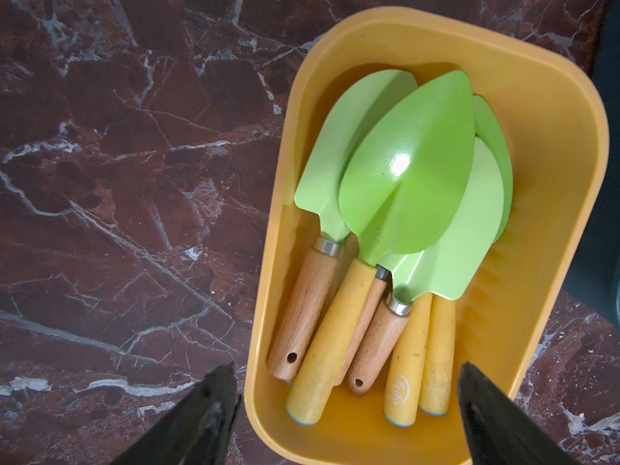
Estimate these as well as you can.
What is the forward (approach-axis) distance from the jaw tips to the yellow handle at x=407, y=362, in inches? ~2.5 inches
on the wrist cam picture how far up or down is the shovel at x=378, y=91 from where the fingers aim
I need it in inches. 3.4 inches up
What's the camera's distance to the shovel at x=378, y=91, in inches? ~5.7 inches
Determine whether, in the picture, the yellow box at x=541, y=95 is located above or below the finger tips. Above
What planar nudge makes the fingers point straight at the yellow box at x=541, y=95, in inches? 4.1 inches right, 3.4 inches up
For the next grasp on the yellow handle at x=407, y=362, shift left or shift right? Right
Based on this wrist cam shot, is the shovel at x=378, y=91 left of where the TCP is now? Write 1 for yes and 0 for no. 0
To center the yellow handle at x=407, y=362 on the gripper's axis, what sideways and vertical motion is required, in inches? 1.7 inches right, 2.9 inches down
